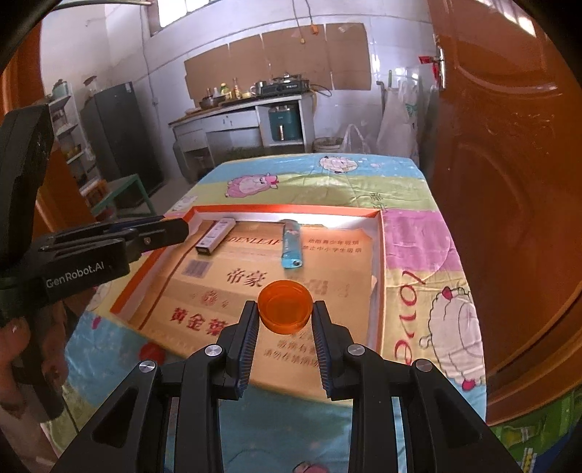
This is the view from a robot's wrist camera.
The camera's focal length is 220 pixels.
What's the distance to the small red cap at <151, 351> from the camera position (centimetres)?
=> I'd estimate 18.8 centimetres.
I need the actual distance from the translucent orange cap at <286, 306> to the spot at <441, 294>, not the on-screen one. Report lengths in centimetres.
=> 18.7 centimetres or so.
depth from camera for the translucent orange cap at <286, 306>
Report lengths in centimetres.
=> Its depth is about 12.1 centimetres.
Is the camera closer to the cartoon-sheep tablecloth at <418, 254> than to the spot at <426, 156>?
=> Yep
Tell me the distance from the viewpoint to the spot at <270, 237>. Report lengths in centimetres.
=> 30.9 centimetres from the camera.
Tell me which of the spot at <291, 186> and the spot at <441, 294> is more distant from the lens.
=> That would be the spot at <291, 186>.
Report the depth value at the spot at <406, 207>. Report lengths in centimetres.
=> Somewhere near 32.4 centimetres.
